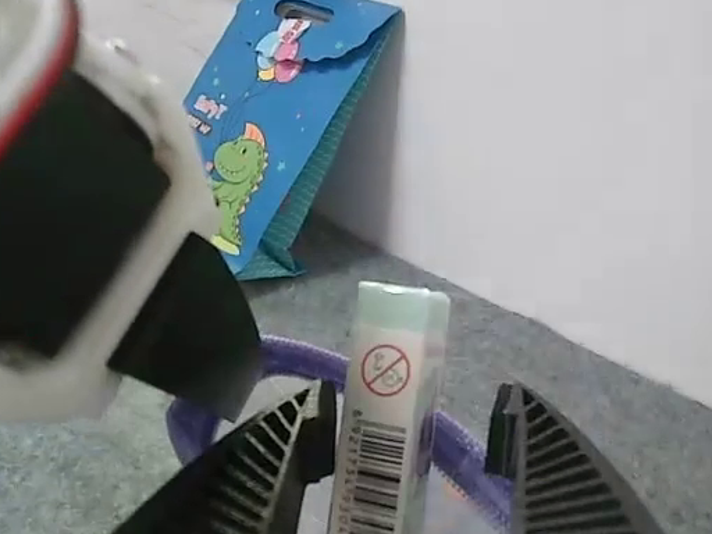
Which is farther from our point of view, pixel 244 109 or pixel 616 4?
pixel 244 109

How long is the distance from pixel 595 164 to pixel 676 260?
0.285 ft

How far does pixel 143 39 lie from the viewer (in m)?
0.85

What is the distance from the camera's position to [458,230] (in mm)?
548

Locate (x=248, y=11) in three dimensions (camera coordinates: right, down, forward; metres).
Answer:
(-0.104, -0.247, 0.623)

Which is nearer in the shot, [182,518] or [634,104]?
[182,518]

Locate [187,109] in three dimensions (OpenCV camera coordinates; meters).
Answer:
(-0.165, -0.154, 0.630)

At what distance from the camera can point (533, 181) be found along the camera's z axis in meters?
0.48

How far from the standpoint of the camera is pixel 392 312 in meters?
0.12

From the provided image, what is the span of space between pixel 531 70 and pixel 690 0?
11.4 centimetres

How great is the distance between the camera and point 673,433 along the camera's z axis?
0.40 metres

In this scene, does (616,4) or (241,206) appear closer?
(616,4)

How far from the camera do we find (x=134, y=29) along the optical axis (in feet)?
2.82

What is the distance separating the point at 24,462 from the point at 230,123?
33.2 cm

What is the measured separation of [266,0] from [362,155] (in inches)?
6.76

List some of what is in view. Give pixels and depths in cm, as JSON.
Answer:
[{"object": "blue paper gift bag", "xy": [289, 125], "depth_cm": 54.3}, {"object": "boxed eraser", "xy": [387, 459], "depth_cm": 12.3}]

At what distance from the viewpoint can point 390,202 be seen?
60.0cm

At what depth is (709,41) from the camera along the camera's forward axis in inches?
14.51
